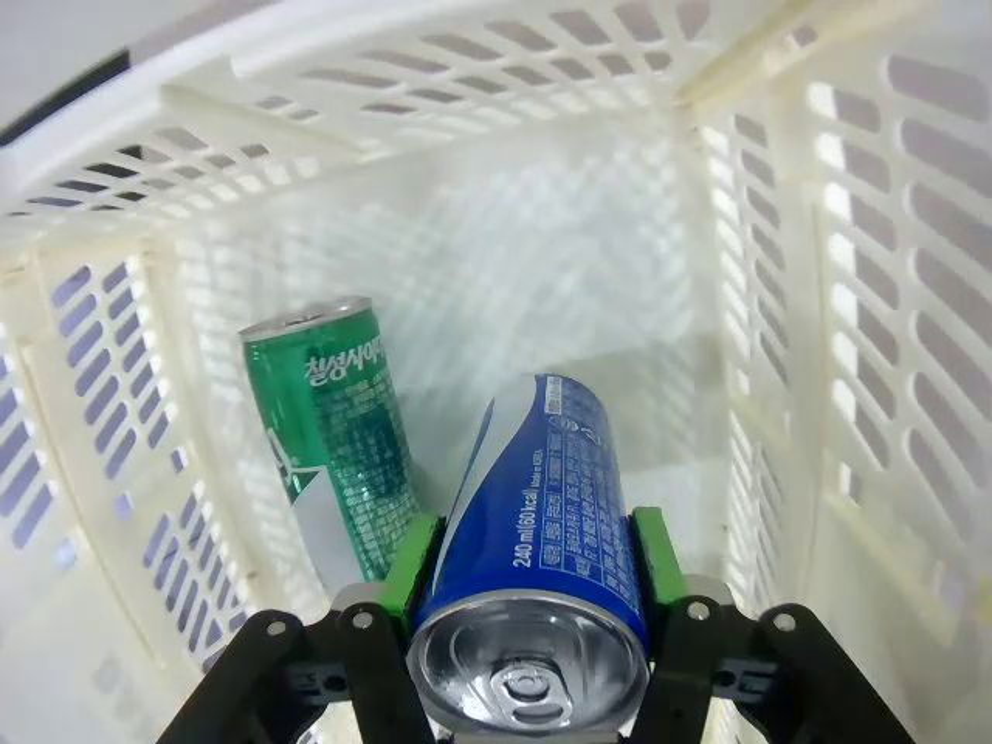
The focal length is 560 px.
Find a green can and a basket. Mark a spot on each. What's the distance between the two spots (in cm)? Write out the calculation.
Green can: at (318, 372), depth ~ 17.8 cm
Basket: at (701, 208), depth ~ 19.7 cm
Difference in the image plane ~ 15.0 cm
Depth difference = 19.7 - 17.8 = 1.9 cm
Distance = sqrt(difference in the image plane**2 + depth difference**2) = sqrt(15.0**2 + 1.9**2) = 15.1 cm
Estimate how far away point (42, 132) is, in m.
0.067
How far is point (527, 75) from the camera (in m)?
0.126
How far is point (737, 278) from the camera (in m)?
0.182
